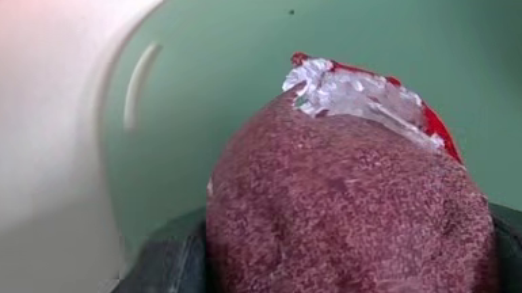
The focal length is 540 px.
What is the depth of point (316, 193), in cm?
7.4
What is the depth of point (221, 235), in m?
0.078
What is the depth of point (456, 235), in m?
0.076
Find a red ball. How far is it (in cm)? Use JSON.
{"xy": [354, 285], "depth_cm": 6.9}
